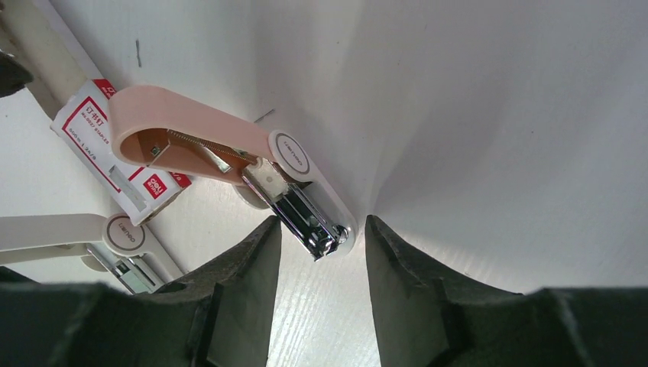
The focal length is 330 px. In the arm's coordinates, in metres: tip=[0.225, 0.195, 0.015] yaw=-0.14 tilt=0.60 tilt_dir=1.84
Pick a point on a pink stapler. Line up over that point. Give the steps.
Pink stapler: at (273, 168)
Going straight down, the gripper lands at: (322, 221)
Offset right in the picture ≈ -0.019 m
Offset up in the picture ≈ 0.026 m
Picture right, in the arm's axes = (cos(yaw), sin(yaw)) = (cos(-0.14), sin(-0.14)) = (0.990, -0.140)
Picture up, in the arm's axes = (-sin(yaw), cos(yaw)) = (0.140, 0.990)
Move = offset right * picture right + offset up * picture up = -0.019 * (0.990, -0.140) + 0.026 * (0.140, 0.990) = (-0.015, 0.028) m
Goal = tip + move = (0.225, 0.195) + (-0.015, 0.028) = (0.210, 0.223) m
Distance to move = sqrt((-0.015)^2 + 0.028^2) = 0.032 m
Lined up before moving (within 0.02 m)? 0.032 >= 0.02, so no
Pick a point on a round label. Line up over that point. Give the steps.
Round label: at (291, 152)
Going straight down, the gripper lands at: (322, 221)
Offset right in the picture ≈ -0.014 m
Offset up in the picture ≈ 0.031 m
Picture right, in the arm's axes = (cos(yaw), sin(yaw)) = (cos(-0.14), sin(-0.14)) = (0.990, -0.140)
Picture up, in the arm's axes = (-sin(yaw), cos(yaw)) = (0.140, 0.990)
Move = offset right * picture right + offset up * picture up = -0.014 * (0.990, -0.140) + 0.031 * (0.140, 0.990) = (-0.010, 0.033) m
Goal = tip + move = (0.225, 0.195) + (-0.010, 0.033) = (0.215, 0.228) m
Distance to move = sqrt((-0.010)^2 + 0.033^2) = 0.034 m
Lined up before moving (within 0.02 m)? 0.034 >= 0.02, so no
